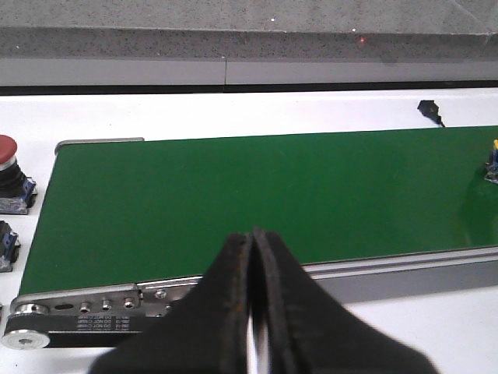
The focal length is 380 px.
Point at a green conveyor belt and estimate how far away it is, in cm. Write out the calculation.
Pixel: (142, 210)
Edges: (39, 220), (483, 174)
Apparent span = √((483 - 39)² + (220 - 174)²) = 446 px
Physical span ≈ 40.0 cm
Distance = focal length × physical span / apparent span = 380 × 40.0 / 446 = 34.1 cm
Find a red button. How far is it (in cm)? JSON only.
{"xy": [8, 143], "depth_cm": 34.6}
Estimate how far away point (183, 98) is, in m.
0.544
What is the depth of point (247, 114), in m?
0.528
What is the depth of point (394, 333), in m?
0.330
